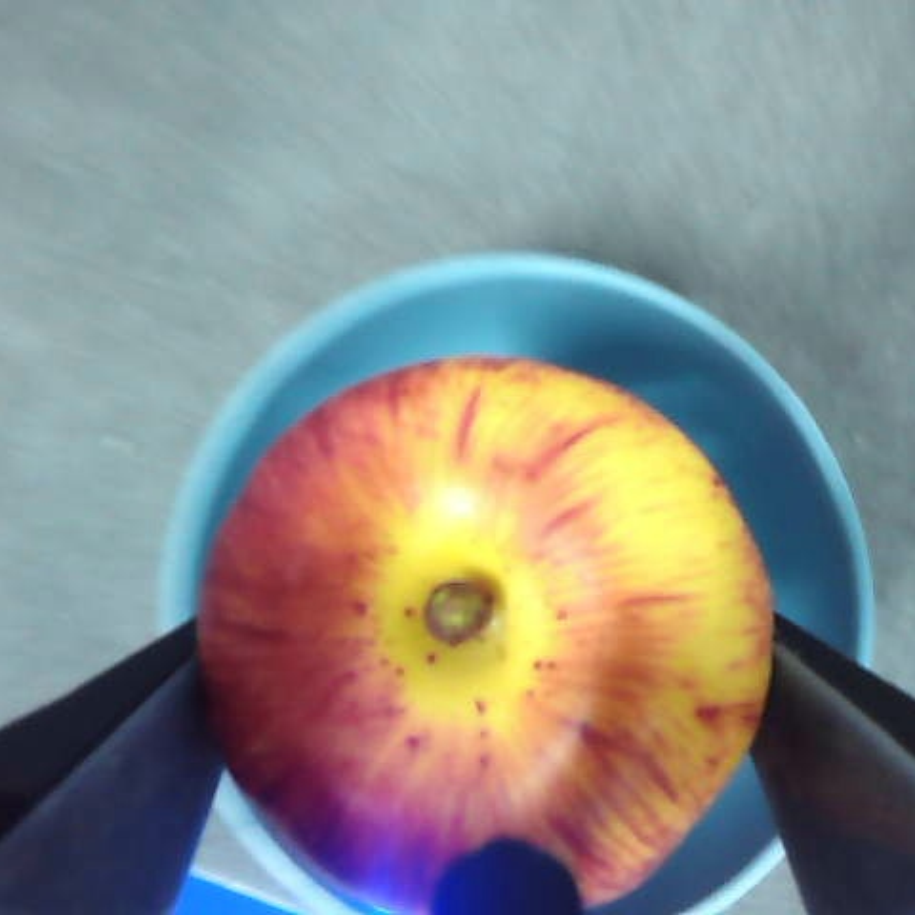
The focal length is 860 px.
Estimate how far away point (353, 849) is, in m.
0.088
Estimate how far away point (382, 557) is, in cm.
9.1
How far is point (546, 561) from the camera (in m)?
0.090
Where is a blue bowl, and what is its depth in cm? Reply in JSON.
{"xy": [591, 319], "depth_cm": 15.8}
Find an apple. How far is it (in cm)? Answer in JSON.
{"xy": [487, 618], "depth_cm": 9.0}
